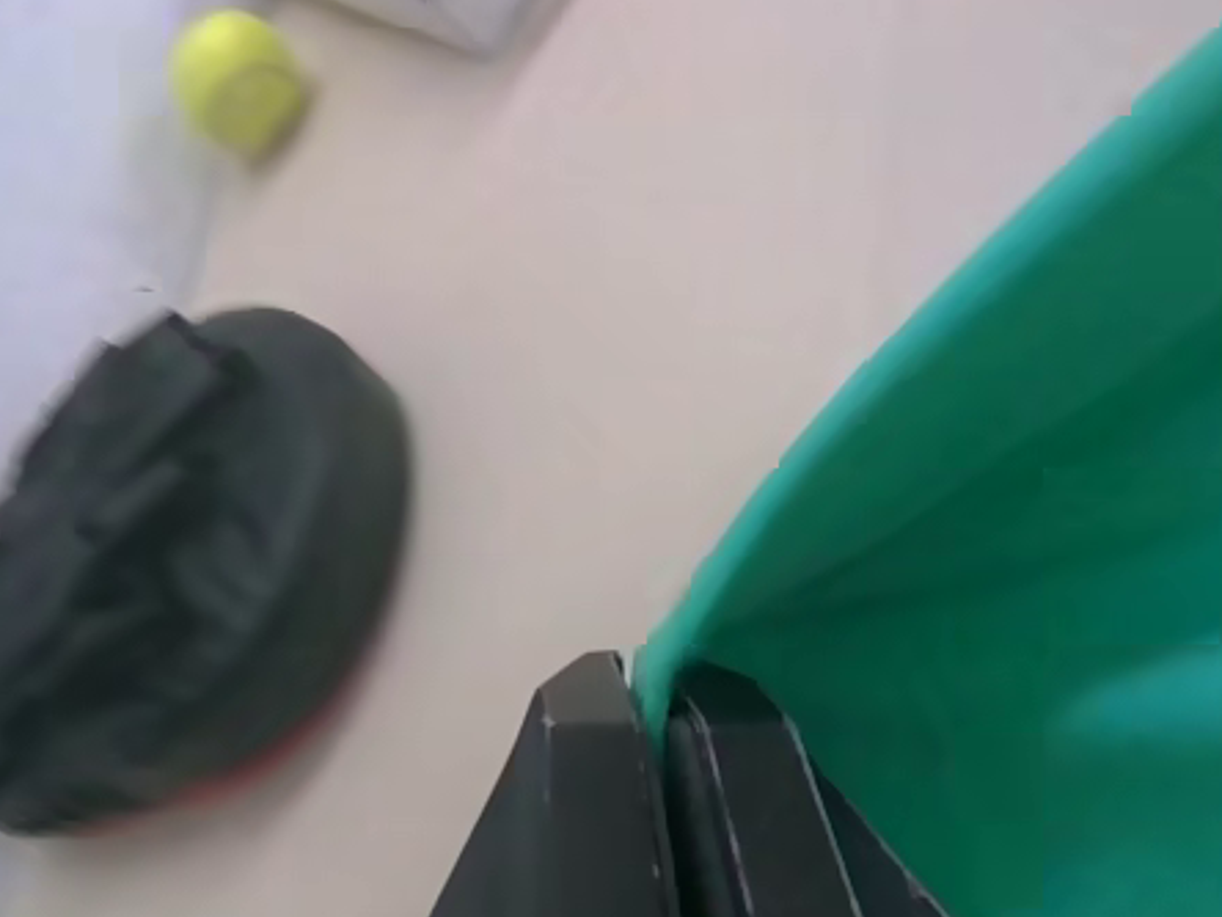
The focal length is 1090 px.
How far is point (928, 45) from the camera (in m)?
0.31
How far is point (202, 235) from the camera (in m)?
0.59
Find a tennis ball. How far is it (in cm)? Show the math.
Location: (240, 75)
Endpoints: (189, 129), (283, 35)
Apparent size = √((283 − 189)² + (129 − 35)²) = 133 px
Physical size ≈ 7.1 cm
Depth = focal length × physical size ÷ apparent size = 1090 × 7.1 ÷ 133 = 58.2 cm
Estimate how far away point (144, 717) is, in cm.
37.4
